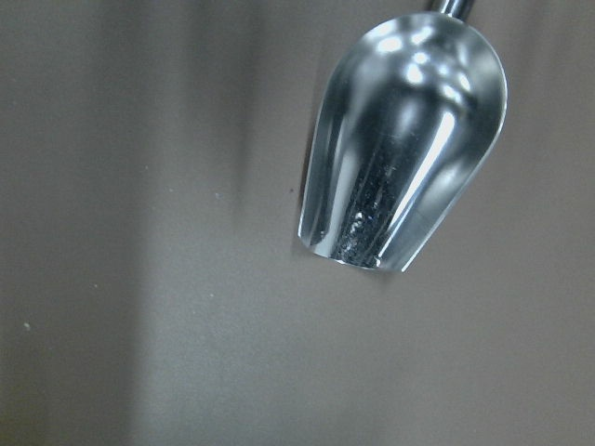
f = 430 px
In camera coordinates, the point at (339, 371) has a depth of 0.295 metres.
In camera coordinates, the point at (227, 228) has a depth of 0.267 metres.
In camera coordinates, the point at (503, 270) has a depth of 0.294 metres.
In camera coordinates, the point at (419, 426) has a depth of 0.312 metres.
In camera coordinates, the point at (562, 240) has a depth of 0.294 metres.
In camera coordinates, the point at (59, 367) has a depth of 0.272 metres.
